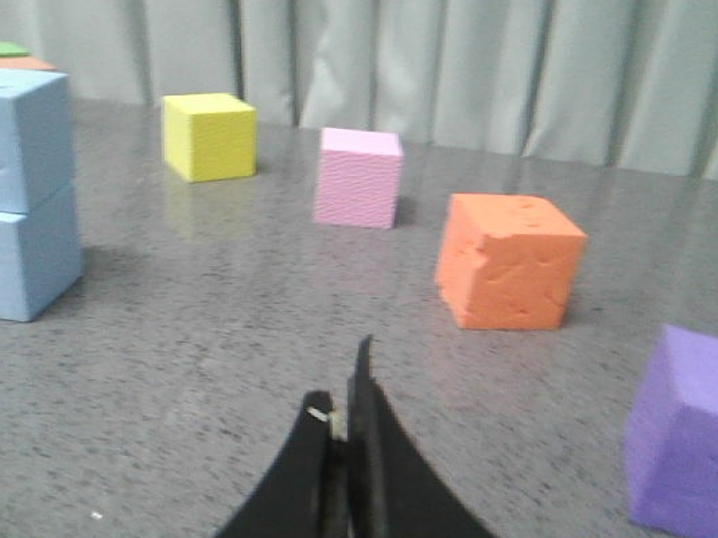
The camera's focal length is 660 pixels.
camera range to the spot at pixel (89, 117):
28 in
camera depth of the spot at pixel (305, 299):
16 in
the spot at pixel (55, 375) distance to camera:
12 in
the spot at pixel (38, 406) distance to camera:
11 in
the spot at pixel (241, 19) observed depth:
28 in
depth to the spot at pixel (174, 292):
15 in
